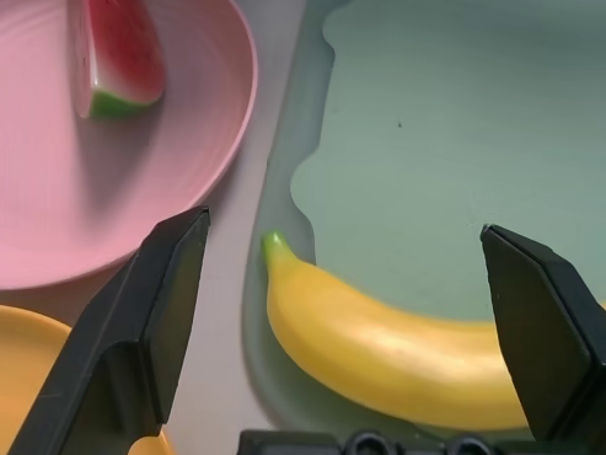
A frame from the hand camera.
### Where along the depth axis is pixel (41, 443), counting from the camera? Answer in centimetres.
6.4

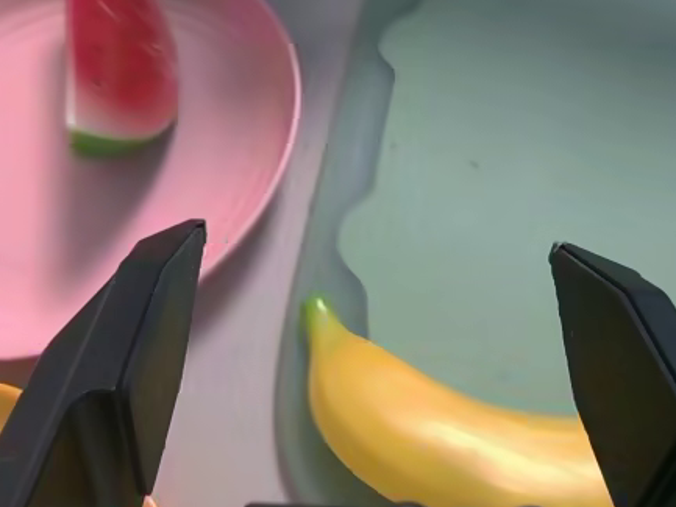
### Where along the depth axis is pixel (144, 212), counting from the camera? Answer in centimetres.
23.6

